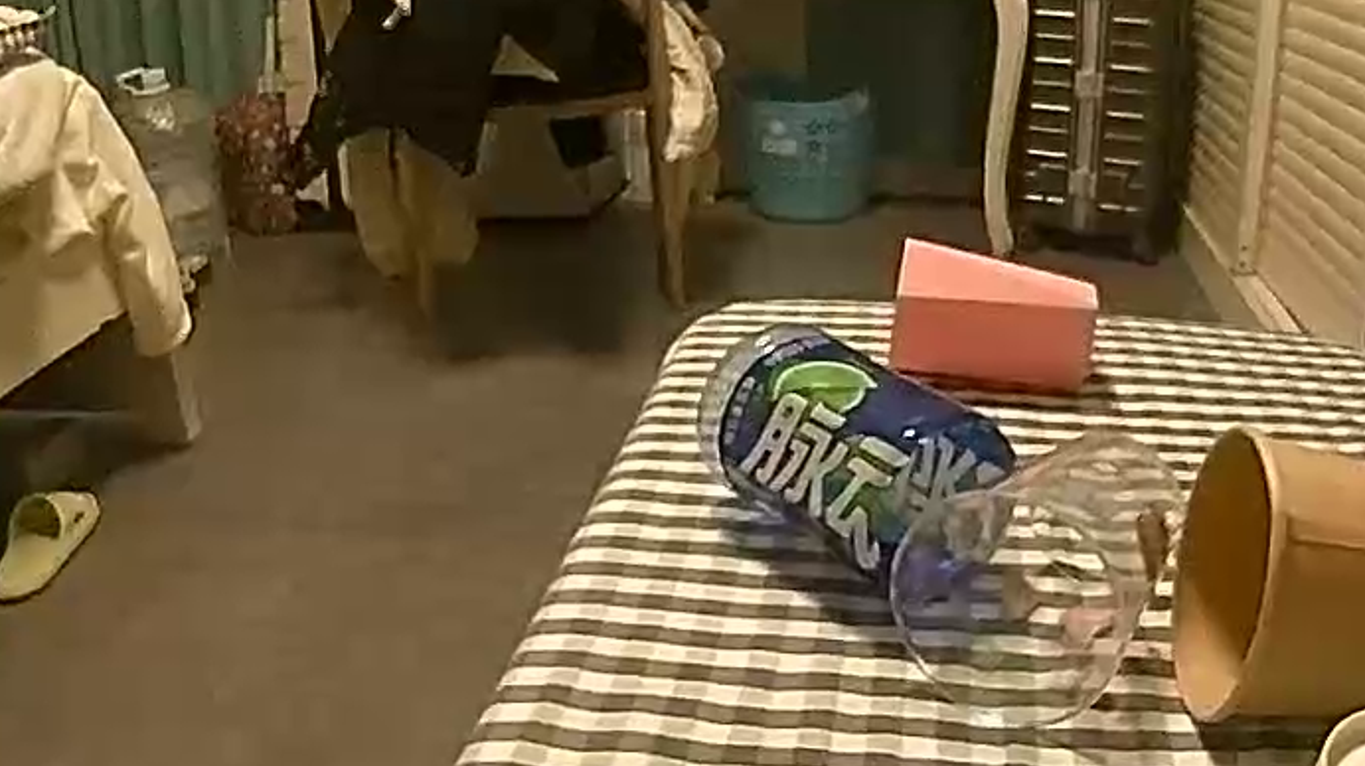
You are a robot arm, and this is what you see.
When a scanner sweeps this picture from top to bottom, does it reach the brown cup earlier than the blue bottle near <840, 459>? no
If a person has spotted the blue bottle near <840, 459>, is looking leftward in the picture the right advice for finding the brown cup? no
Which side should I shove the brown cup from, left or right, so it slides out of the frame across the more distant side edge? right
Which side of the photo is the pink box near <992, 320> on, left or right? right
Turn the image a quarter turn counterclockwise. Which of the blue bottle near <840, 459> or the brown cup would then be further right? the brown cup
